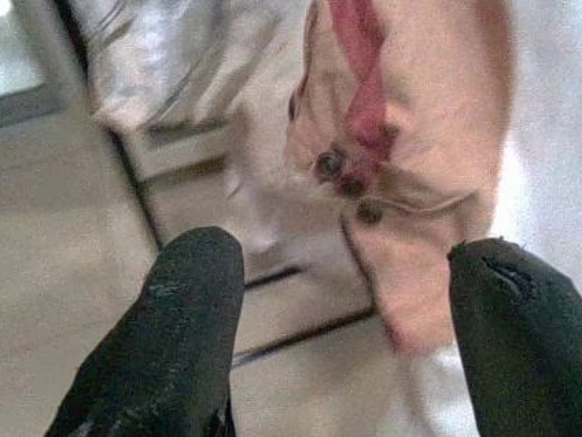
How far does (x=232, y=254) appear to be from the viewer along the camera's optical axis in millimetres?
94

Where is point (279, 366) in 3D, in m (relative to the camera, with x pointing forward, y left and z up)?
(0.928, 0.018, -0.243)

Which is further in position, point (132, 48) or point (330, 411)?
point (330, 411)

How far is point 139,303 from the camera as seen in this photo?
0.076 meters

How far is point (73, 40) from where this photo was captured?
0.538m

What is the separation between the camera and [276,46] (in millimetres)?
500

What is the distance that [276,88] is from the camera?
1.673 feet

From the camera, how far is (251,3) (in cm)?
49.0

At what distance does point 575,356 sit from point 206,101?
1.858ft

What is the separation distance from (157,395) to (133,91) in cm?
49.0

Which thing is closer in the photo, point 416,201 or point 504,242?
point 504,242

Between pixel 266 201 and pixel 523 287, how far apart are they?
0.715 metres

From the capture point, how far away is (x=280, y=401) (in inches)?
34.94

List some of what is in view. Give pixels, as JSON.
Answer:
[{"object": "pink garment", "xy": [409, 96]}]

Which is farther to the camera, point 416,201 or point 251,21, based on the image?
point 251,21

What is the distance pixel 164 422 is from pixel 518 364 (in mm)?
45

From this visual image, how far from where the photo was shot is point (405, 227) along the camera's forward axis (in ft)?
0.727

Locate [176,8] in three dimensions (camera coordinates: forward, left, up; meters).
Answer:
(0.463, 0.094, 0.172)
